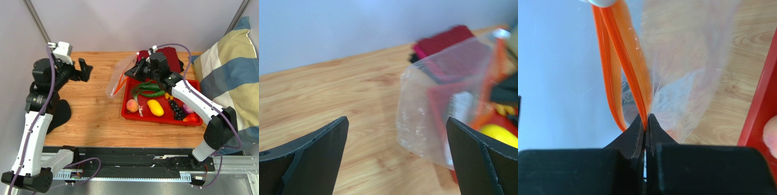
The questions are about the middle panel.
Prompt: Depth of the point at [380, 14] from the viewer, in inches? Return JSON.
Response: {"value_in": 23}

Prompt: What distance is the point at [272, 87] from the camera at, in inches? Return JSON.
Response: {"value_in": 24}

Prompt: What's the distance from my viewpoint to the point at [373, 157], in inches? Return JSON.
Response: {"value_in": 20}

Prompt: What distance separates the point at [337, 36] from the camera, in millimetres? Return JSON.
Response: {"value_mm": 604}

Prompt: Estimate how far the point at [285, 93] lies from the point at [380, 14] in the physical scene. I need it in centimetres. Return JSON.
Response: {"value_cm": 42}

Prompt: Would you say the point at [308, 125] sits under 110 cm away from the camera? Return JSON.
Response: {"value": true}

